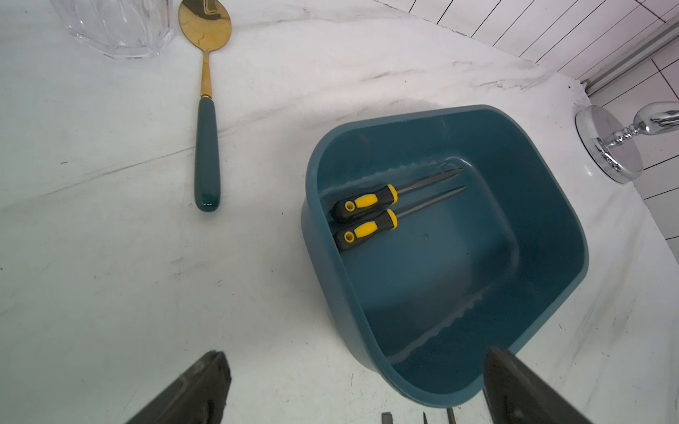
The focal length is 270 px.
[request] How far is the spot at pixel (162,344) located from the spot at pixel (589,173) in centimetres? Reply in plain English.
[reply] The spot at pixel (162,344) and the spot at pixel (589,173) are 58.8 centimeters apart.
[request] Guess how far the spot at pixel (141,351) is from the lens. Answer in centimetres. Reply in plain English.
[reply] The spot at pixel (141,351) is at a depth of 15.2 centimeters.
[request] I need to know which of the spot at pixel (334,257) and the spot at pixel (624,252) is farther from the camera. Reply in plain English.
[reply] For the spot at pixel (334,257) versus the spot at pixel (624,252), the deeper object is the spot at pixel (624,252).
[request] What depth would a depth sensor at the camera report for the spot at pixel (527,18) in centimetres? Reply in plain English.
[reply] Measured from the camera, the spot at pixel (527,18) is 44.6 centimeters away.
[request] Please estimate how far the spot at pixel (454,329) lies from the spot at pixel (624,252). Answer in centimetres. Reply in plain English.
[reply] The vector from the spot at pixel (454,329) to the spot at pixel (624,252) has a length of 36.5 centimeters.
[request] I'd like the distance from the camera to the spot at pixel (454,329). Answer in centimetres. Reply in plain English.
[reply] The picture puts the spot at pixel (454,329) at a depth of 22.1 centimeters.
